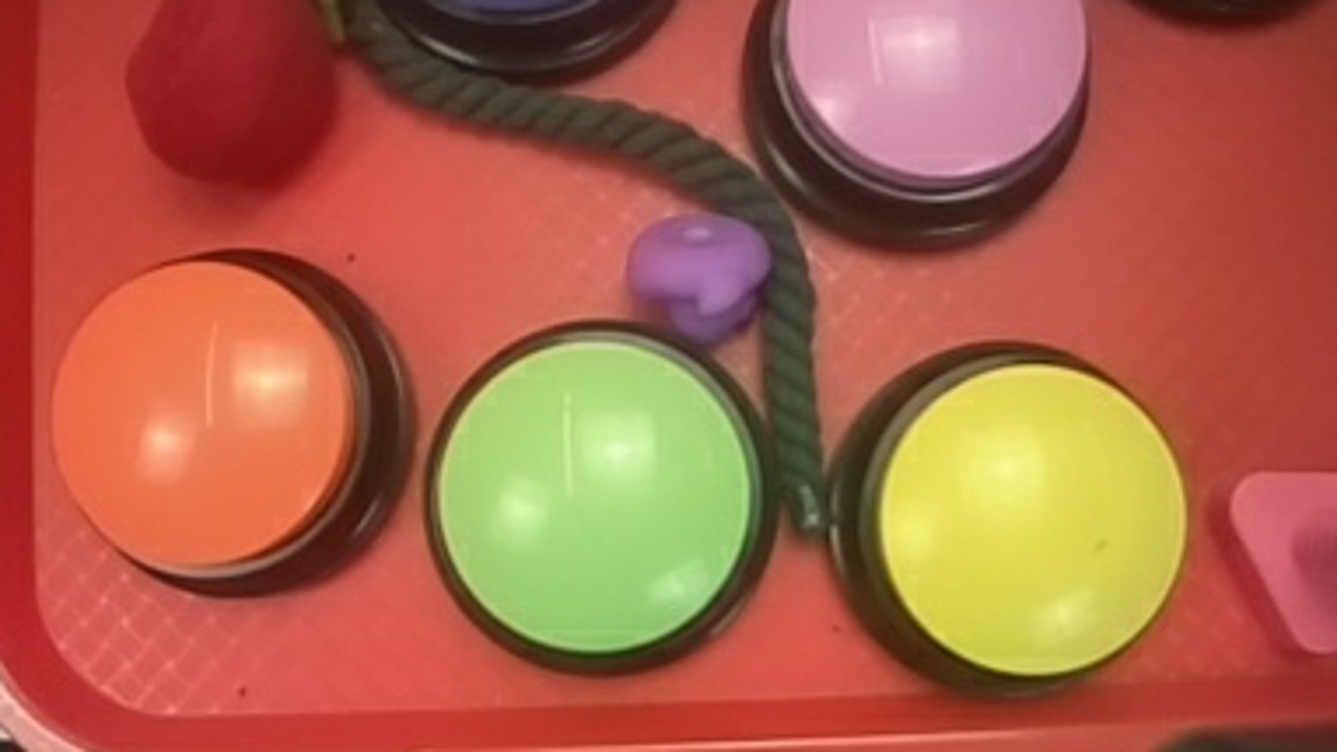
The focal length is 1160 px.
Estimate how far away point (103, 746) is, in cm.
26.6
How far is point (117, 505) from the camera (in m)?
0.25
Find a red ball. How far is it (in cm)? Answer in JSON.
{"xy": [232, 75], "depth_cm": 25.2}
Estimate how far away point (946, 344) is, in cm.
28.3
